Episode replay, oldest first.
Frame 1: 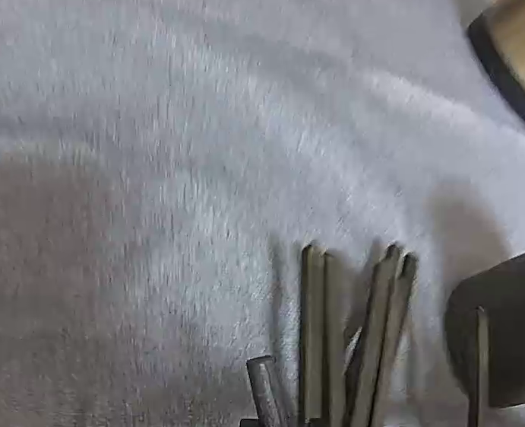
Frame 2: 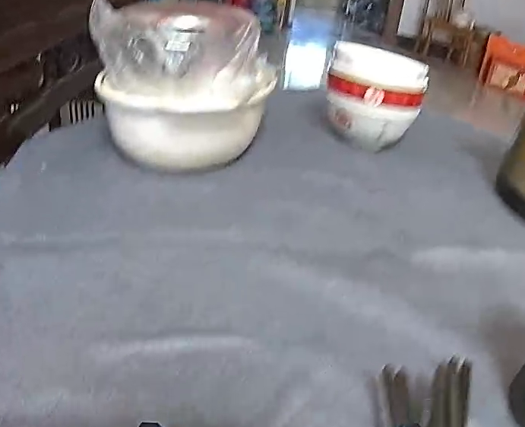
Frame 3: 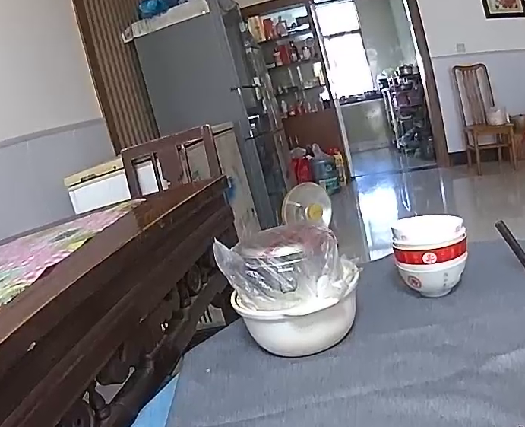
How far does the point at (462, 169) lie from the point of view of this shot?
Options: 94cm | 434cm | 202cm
434cm
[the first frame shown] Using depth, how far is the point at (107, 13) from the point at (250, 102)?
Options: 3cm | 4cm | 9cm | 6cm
9cm
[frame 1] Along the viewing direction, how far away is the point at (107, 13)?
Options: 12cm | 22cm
22cm
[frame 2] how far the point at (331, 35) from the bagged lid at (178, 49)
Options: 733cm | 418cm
418cm
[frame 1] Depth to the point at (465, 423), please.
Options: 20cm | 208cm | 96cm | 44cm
20cm
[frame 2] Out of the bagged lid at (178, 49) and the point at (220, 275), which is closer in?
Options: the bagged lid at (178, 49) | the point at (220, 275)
the point at (220, 275)
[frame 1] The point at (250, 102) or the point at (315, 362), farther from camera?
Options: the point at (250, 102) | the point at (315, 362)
the point at (250, 102)
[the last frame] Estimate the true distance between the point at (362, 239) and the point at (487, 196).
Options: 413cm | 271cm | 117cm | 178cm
117cm
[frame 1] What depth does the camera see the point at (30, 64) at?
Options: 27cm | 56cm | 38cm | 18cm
18cm
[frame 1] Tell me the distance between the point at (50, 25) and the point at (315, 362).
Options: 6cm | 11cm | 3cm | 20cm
20cm
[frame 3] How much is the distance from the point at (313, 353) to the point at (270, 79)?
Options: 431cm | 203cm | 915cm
431cm
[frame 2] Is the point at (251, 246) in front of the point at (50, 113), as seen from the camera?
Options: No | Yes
Yes
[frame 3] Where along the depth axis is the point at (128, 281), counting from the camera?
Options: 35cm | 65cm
65cm
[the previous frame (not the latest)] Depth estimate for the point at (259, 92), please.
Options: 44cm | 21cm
44cm
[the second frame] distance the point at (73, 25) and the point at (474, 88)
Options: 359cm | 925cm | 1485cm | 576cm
359cm
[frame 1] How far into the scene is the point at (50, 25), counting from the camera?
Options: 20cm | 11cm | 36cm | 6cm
20cm
